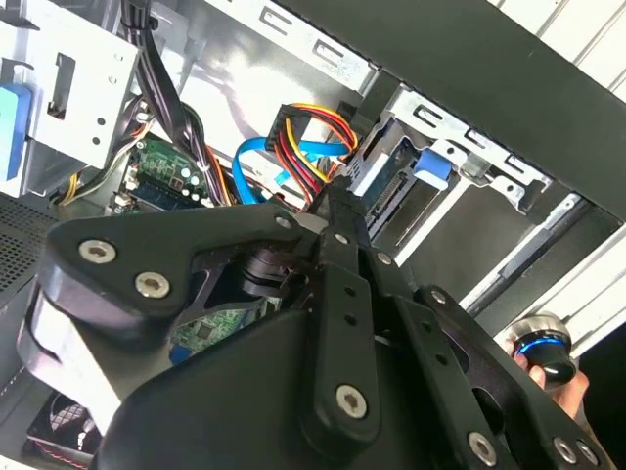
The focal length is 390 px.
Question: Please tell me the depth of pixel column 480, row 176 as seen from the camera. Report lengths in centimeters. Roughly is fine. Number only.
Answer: 19

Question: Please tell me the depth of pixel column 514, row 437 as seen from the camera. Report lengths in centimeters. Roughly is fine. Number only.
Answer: 9

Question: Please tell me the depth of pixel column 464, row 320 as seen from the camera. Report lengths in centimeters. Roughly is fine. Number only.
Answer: 11

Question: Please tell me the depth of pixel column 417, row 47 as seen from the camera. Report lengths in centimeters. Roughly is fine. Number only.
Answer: 14

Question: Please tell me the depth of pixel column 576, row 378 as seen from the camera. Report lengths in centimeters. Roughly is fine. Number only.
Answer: 41

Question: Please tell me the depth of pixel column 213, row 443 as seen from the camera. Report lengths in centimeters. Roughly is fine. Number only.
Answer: 5

